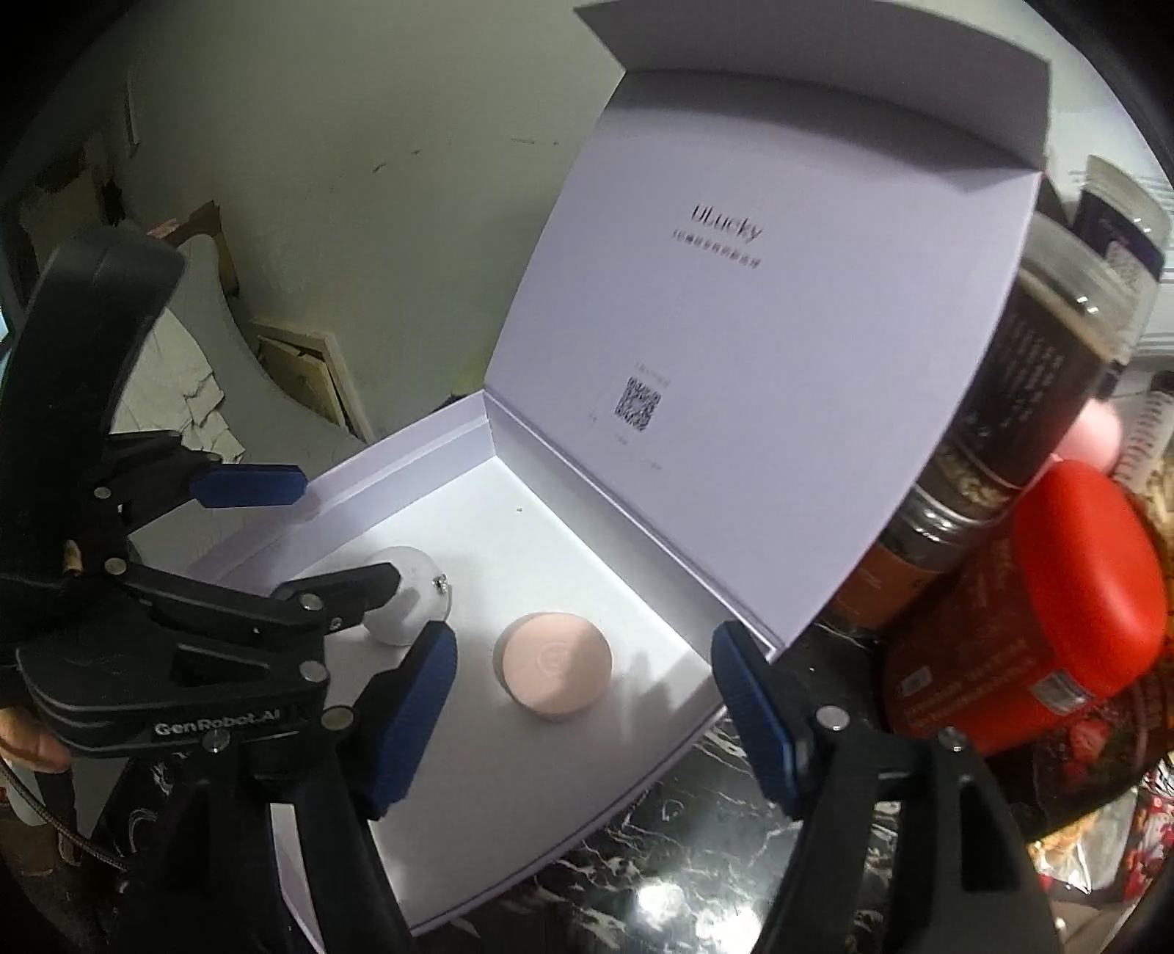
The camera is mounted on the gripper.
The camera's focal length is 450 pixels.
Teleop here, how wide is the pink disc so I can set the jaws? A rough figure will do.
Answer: 2 inches.
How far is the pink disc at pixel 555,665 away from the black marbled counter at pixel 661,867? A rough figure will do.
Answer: 4 inches.
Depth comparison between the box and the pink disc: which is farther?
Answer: The box.
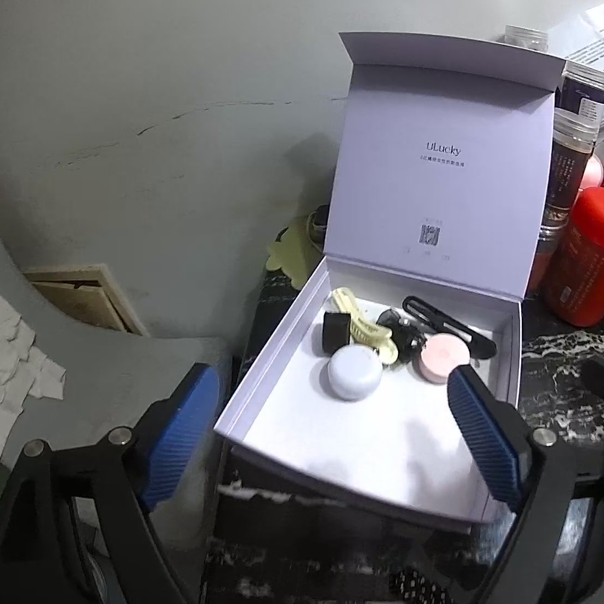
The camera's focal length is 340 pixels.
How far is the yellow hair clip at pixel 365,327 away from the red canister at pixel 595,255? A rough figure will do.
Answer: 11 inches.
